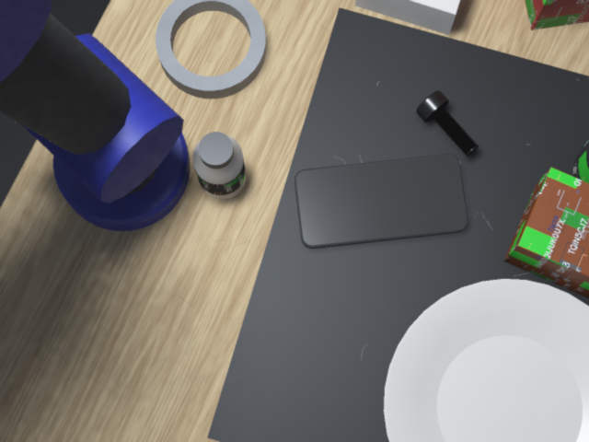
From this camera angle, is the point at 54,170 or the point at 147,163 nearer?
the point at 147,163

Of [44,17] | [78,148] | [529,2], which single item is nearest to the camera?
[44,17]

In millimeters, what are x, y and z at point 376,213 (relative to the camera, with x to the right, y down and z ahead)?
(76, -7, 1102)

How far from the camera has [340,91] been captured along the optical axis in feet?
3.731

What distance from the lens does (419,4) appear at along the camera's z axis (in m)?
1.104

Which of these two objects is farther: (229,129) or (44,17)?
(229,129)

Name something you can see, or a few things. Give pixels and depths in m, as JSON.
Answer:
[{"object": "bolt", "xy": [445, 121], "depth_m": 1.110}]

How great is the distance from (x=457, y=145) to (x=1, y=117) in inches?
34.66

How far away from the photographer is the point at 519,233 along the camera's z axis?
1.061 metres

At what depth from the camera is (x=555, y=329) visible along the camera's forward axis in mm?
1076

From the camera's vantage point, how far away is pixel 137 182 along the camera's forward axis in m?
1.000

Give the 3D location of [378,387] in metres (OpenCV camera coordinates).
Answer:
(0.076, 0.150, 1.074)

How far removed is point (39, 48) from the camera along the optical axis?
71.5 centimetres

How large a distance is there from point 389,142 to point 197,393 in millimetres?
295

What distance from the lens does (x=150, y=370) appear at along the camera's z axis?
1.079 metres

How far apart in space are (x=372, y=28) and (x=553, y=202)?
25.4cm

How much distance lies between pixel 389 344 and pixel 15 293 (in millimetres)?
347

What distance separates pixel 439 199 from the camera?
110.5cm
